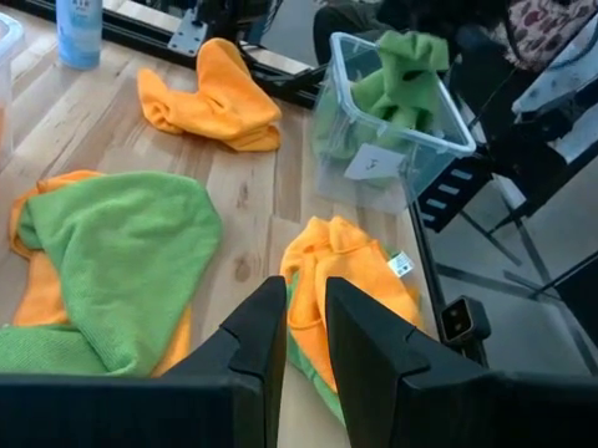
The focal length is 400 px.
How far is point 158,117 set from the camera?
558 mm

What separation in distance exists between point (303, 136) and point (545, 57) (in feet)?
9.06

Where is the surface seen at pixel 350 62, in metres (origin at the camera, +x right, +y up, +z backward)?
(0.085, 0.269, -0.679)

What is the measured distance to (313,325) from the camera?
1.213ft

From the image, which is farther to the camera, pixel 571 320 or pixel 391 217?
pixel 571 320

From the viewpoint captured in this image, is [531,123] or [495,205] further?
[495,205]

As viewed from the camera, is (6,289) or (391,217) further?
(391,217)

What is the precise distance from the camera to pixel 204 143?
0.58 metres

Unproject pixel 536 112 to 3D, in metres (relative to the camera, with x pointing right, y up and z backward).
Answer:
(0.438, 0.207, -0.773)

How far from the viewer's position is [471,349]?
46.0 cm

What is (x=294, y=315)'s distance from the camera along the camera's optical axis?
379 millimetres

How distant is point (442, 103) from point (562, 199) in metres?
2.60

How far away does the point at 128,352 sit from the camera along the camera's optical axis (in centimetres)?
30.5

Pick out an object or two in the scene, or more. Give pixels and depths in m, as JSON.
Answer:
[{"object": "green towel", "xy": [401, 81], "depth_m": 0.568}]

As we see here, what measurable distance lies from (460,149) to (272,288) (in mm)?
486

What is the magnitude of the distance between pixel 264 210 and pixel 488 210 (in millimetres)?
2370

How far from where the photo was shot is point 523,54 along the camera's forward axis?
2960mm

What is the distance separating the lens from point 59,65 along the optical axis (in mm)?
577
